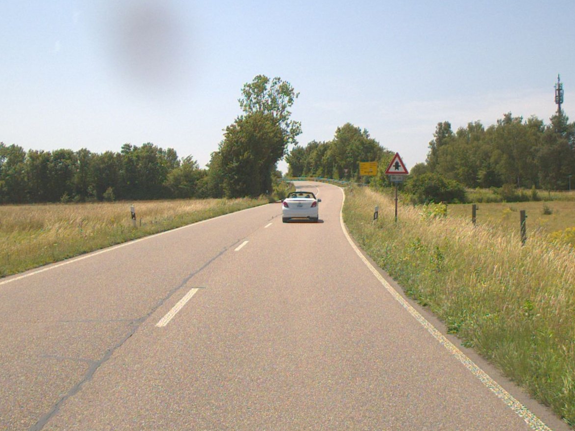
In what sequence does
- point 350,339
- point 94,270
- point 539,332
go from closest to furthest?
point 539,332 → point 350,339 → point 94,270

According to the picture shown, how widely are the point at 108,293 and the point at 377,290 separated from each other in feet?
13.9

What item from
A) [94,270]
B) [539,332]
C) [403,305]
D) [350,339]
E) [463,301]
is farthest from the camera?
[94,270]

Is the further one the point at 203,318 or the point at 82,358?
the point at 203,318

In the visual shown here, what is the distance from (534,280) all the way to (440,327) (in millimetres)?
2499

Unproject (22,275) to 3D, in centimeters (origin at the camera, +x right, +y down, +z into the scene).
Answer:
(-484, 105, 1458)

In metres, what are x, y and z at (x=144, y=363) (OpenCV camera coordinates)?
(-1.30, 1.28, 7.24)

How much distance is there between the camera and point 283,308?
10.7m

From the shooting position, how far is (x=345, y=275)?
1507 cm

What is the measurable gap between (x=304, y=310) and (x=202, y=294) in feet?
6.80

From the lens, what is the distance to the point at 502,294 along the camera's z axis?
9.90 meters

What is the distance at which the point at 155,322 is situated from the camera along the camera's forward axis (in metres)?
9.59

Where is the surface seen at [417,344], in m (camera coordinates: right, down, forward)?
(1.37, 1.29, 8.37)

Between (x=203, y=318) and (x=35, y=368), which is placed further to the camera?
(x=203, y=318)

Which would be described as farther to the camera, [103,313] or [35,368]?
[103,313]

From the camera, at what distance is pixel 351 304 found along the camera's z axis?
11294mm

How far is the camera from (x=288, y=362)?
7354mm

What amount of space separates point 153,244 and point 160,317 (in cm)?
1316

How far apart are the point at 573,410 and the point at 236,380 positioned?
8.59ft

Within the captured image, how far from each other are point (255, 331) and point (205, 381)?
7.91 ft

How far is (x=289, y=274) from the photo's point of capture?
15079mm

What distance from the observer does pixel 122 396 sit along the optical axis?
6048 millimetres

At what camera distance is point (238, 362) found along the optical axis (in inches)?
289
